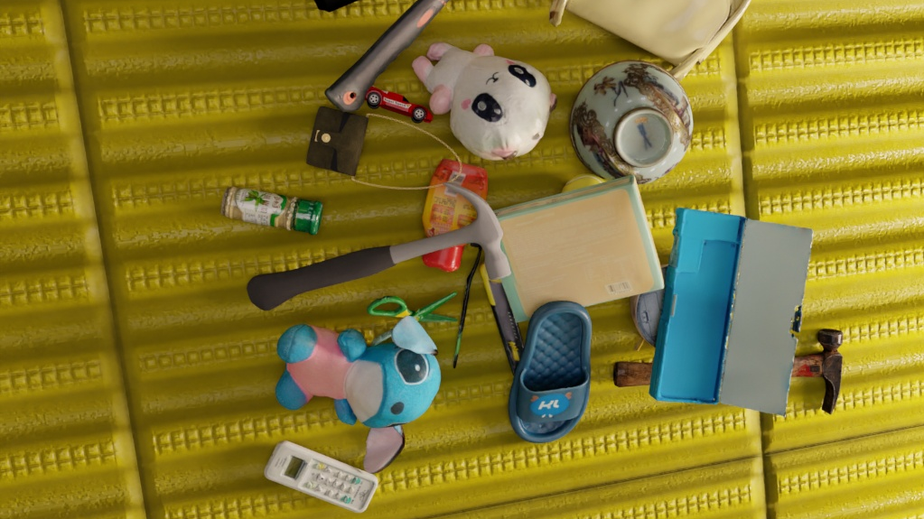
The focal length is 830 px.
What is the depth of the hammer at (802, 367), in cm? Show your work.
Edge pixels: (613, 364), (839, 395)
Physical span across the line of sight ≈ 31.3 cm
Span in pixels = √((839 - 613)² + (395 - 364)²) = 228 px
Distance from the camera = focal length · physical span / span in pixels = 830 · 31.3 / 228 = 113.9 cm
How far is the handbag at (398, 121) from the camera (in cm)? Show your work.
Edge pixels: (320, 135), (463, 163)
Physical span across the line of sight ≈ 17.4 cm
Span in pixels = √((463 - 320)² + (163 - 135)²) = 146 px
Distance from the camera = focal length · physical span / span in pixels = 830 · 17.4 / 146 = 98.9 cm
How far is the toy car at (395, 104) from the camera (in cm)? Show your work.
Edge pixels: (366, 95), (433, 116)
Physical span across the line of sight ≈ 8.4 cm
Span in pixels = √((433 - 366)² + (116 - 95)²) = 70 px
Distance from the camera = focal length · physical span / span in pixels = 830 · 8.4 / 70 = 99.6 cm
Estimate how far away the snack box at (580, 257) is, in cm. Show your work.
Edge pixels: (503, 283), (655, 245)
Physical span across the line of sight ≈ 19.1 cm
Span in pixels = √((655 - 503)² + (283 - 245)²) = 157 px
Distance from the camera = focal length · physical span / span in pixels = 830 · 19.1 / 157 = 101.0 cm
